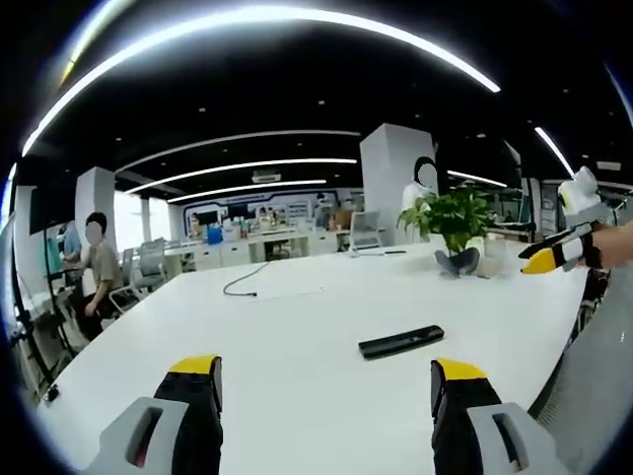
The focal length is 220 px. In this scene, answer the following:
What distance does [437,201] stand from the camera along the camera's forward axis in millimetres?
728

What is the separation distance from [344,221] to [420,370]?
2923 millimetres

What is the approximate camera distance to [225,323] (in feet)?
1.48

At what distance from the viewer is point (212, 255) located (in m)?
2.57

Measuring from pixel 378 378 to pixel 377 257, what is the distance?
2.729ft

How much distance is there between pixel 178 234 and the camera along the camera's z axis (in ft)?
17.58

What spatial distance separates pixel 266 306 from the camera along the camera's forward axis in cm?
54.7

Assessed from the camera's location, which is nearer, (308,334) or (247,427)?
(247,427)

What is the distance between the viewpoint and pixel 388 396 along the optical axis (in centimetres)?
20.2

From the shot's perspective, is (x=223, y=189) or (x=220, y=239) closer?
(x=220, y=239)

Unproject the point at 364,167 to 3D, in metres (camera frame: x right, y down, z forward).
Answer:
(0.925, -1.373, 3.982)

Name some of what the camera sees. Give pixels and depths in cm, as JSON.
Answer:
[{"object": "remote", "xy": [401, 343], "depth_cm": 29.5}, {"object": "white worktop", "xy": [299, 337], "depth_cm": 37.8}]

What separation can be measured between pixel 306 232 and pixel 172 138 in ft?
9.40

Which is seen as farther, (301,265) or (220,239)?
(220,239)

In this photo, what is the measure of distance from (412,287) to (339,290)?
0.715 feet

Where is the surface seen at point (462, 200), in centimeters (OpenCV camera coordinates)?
(51.8, -14.4, 63.4)

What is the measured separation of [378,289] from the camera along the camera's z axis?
0.59m

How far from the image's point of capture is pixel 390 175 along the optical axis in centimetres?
318.8
